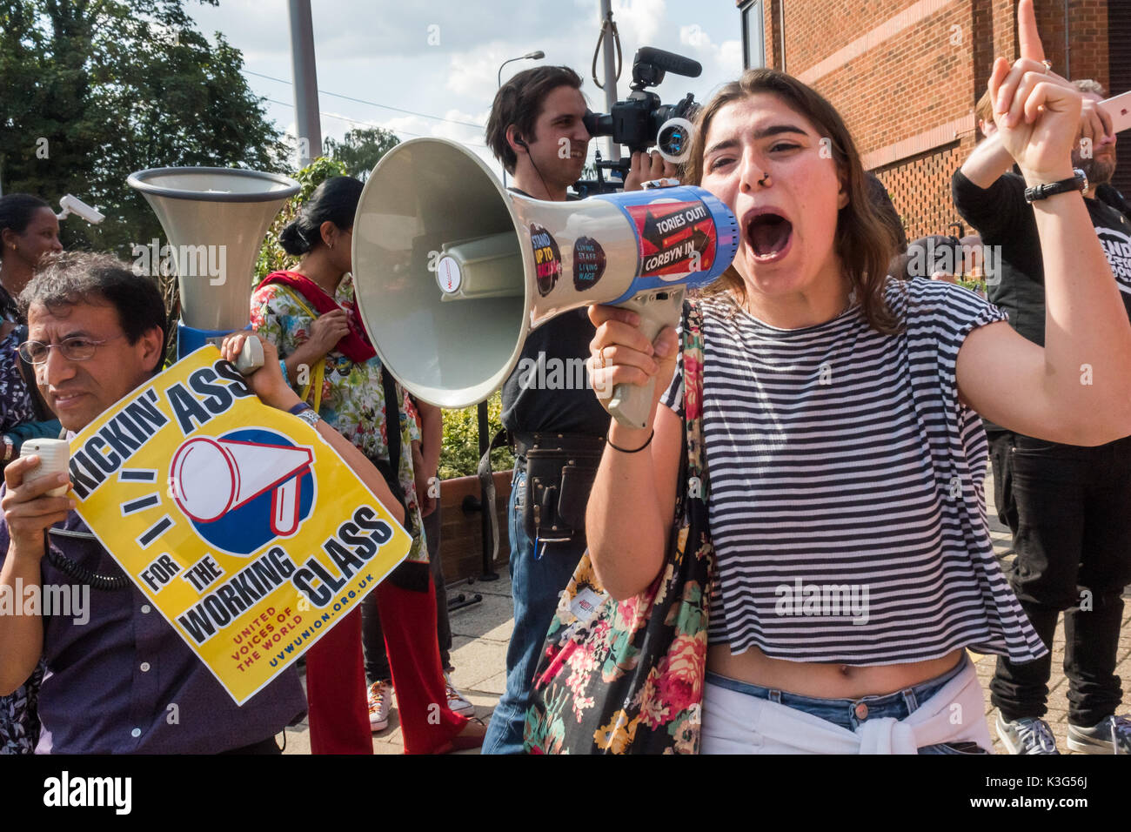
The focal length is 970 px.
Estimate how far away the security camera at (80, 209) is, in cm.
326.6
